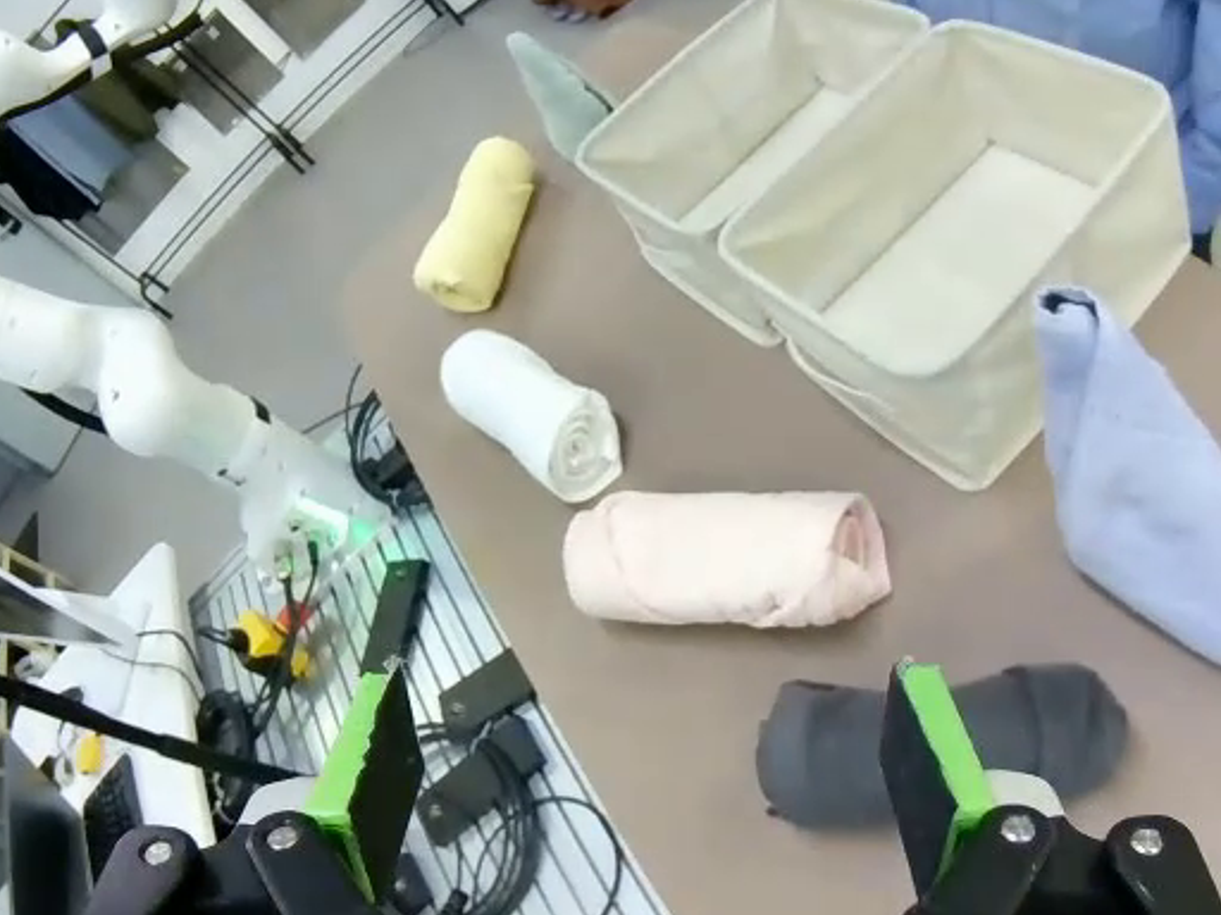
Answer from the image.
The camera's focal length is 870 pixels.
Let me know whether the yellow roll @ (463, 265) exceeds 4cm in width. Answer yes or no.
yes
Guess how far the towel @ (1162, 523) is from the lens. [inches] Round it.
Estimated at 16in.
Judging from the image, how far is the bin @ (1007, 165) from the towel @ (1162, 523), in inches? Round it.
Somewhere around 15in.
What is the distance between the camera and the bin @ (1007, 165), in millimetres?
Around 668mm.
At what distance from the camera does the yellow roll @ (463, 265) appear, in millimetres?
Roughly 894mm from the viewpoint.
